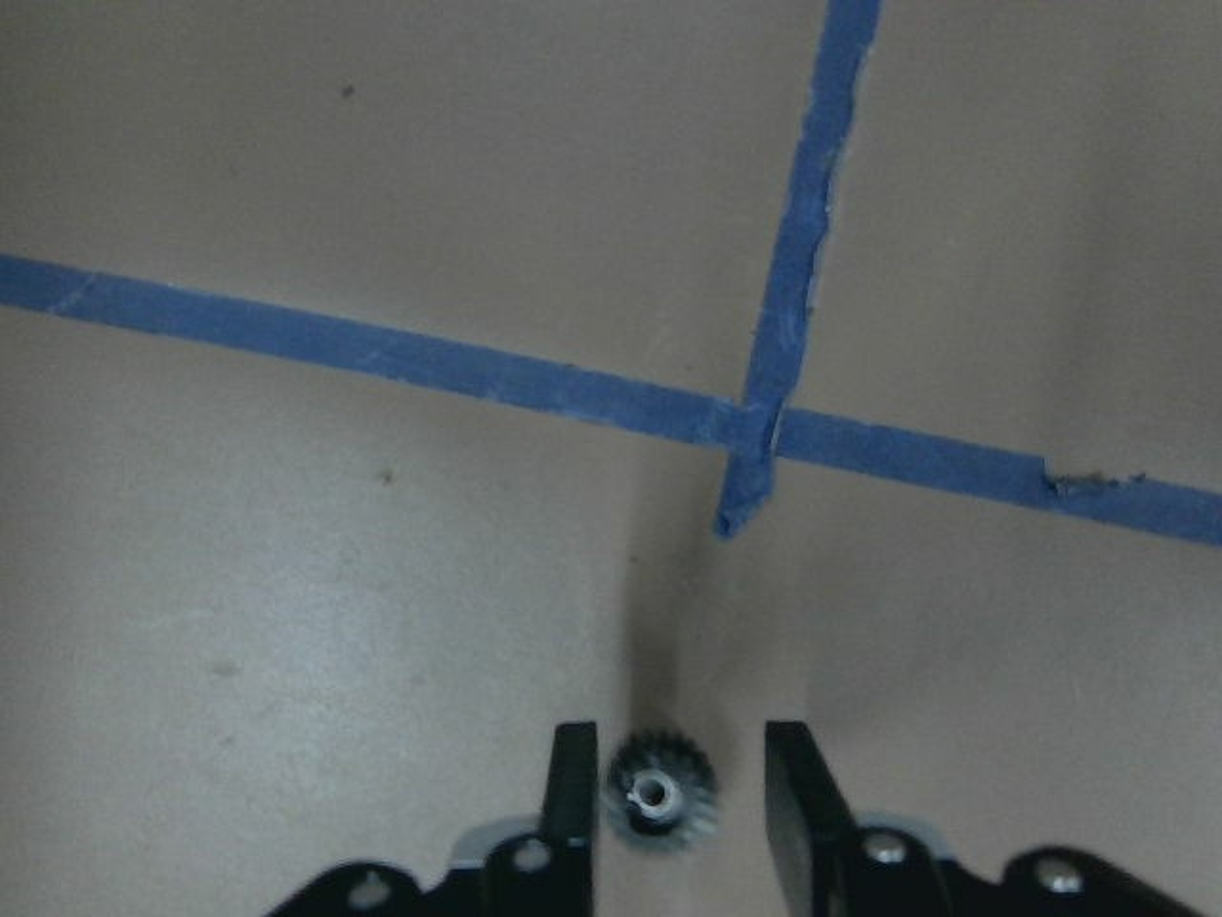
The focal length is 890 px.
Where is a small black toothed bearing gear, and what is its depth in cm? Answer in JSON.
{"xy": [659, 793], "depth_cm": 17.7}
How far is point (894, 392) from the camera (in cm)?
17.2
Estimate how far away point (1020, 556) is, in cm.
17.3
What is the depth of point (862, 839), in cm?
11.5
